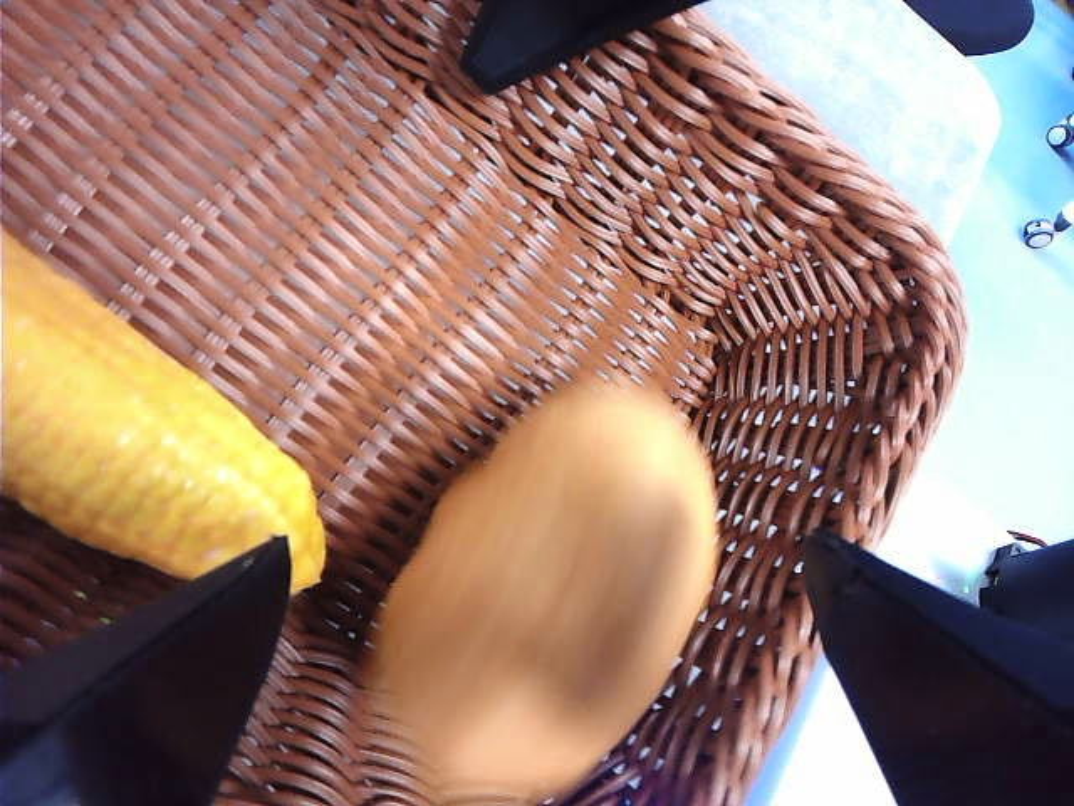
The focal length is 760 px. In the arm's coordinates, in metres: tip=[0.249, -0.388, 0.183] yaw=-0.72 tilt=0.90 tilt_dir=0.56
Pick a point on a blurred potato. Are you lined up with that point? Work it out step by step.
Blurred potato: pixel (546, 623)
Going straight down, the gripper lands at: (431, 656)
Gap right in the image ≈ 0.028 m
Gap up in the image ≈ 0.007 m
Image right, in the arm's axes = (cos(yaw), sin(yaw)) = (cos(-0.72), sin(-0.72)) = (0.752, -0.659)
Image up, in the arm's axes = (-sin(yaw), cos(yaw)) = (0.659, 0.752)
Move = gap right × image right + gap up × image up = 0.028 × (0.752, -0.659) + 0.007 × (0.659, 0.752) = (0.026, -0.013) m
Goal = tip + move = (0.249, -0.388) + (0.026, -0.013) = (0.275, -0.401) m
Distance to move = √(0.026² + (-0.013)²) = 0.029 m
Lined up (within 0.02 m)? 0.029 ≥ 0.02, so no
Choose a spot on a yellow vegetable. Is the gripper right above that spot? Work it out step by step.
Yellow vegetable: pixel (136, 455)
Going straight down, the gripper lands at: (431, 656)
Gap right in the image ≈ -0.081 m
Gap up in the image ≈ 0.039 m
Image right, in the arm's axes = (cos(yaw), sin(yaw)) = (cos(-0.72), sin(-0.72)) = (0.752, -0.659)
Image up, in the arm's axes = (-sin(yaw), cos(yaw)) = (0.659, 0.752)
Move = gap right × image right + gap up × image up = -0.081 × (0.752, -0.659) + 0.039 × (0.659, 0.752) = (-0.035, 0.083) m
Goal = tip + move = (0.249, -0.388) + (-0.035, 0.083) = (0.214, -0.305) m
Distance to move = √((-0.035)² + 0.083²) = 0.090 m
Lined up (within 0.02 m)? 0.090 ≥ 0.02, so no
